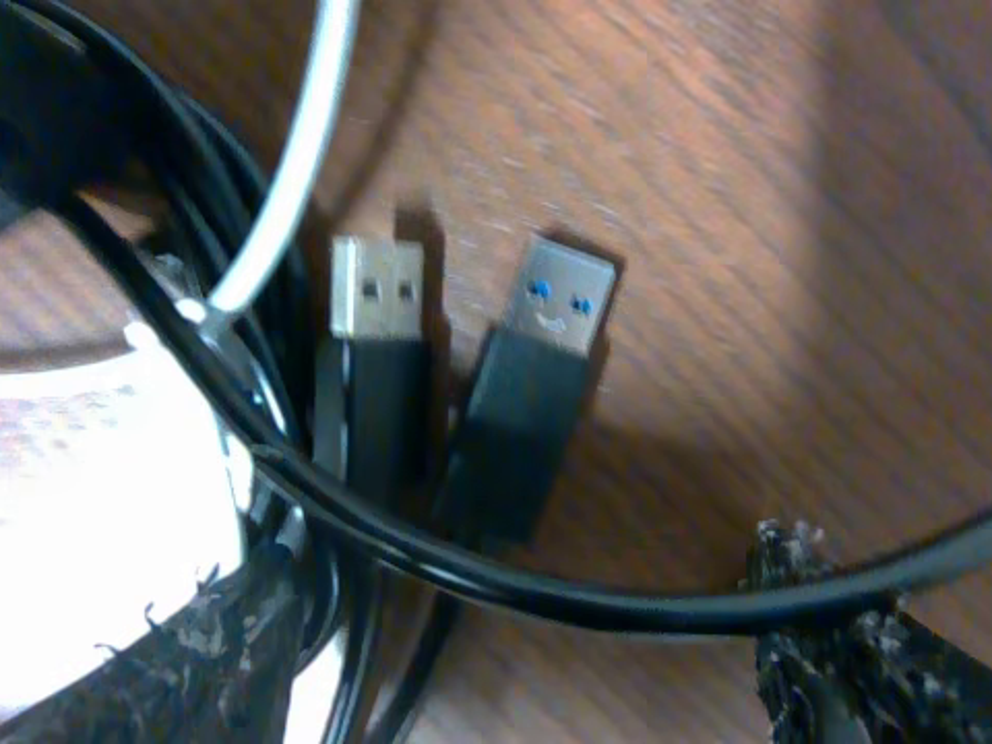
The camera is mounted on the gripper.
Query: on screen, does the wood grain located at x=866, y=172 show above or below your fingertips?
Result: above
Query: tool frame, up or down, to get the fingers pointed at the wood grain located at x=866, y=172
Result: up
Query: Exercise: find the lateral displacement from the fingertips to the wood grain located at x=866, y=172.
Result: 0.05 m right
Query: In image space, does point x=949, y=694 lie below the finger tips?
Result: yes
